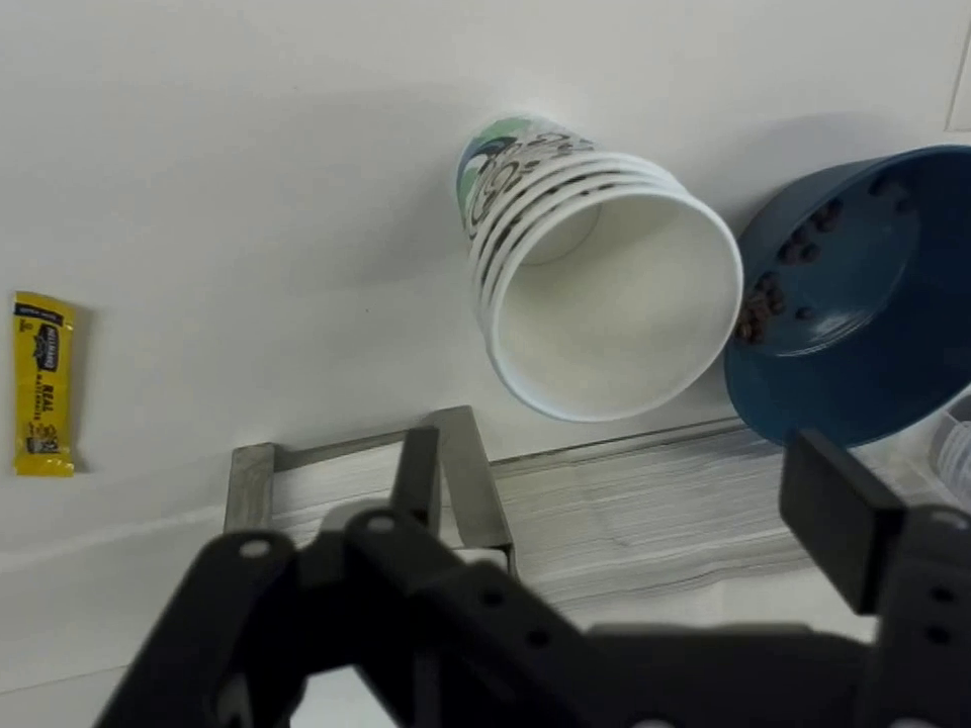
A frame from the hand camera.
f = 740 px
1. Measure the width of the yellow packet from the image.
0.025 meters.
